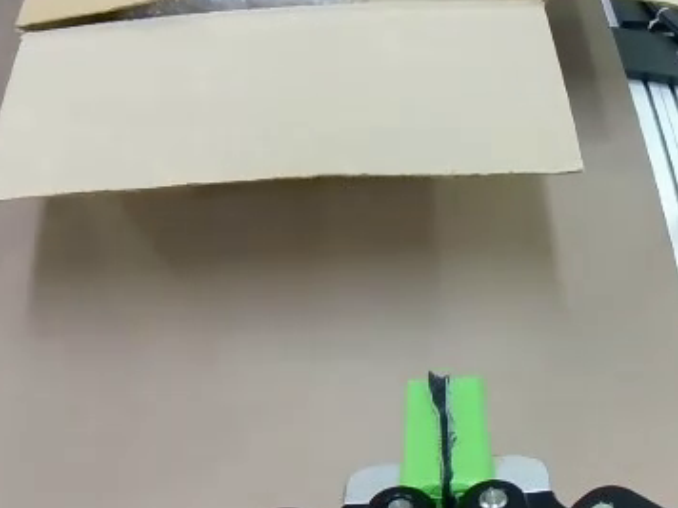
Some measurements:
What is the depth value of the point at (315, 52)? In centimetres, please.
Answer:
38.8 centimetres
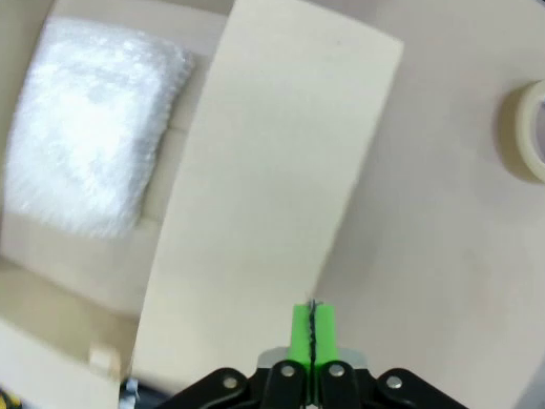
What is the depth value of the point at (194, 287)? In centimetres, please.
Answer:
28.0 centimetres
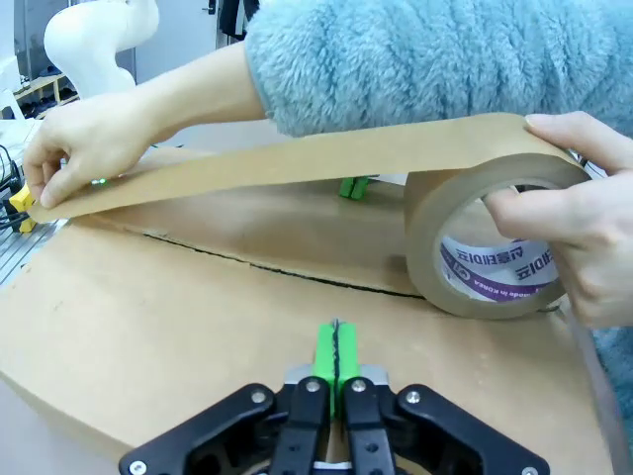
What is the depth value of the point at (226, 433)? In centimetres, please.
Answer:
8.3 centimetres
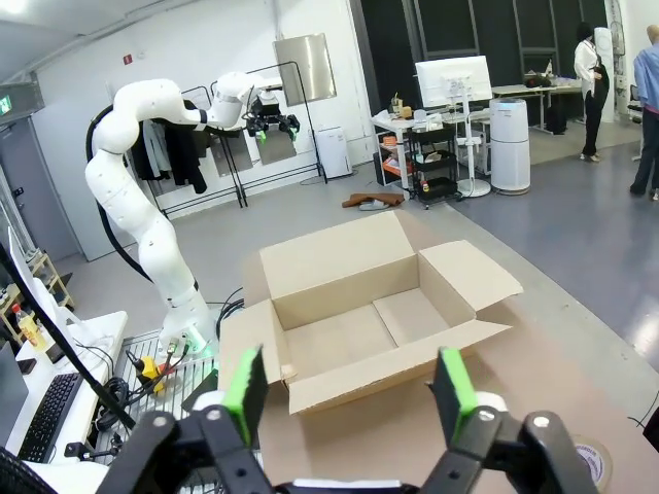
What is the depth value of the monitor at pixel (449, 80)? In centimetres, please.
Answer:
292.5 centimetres
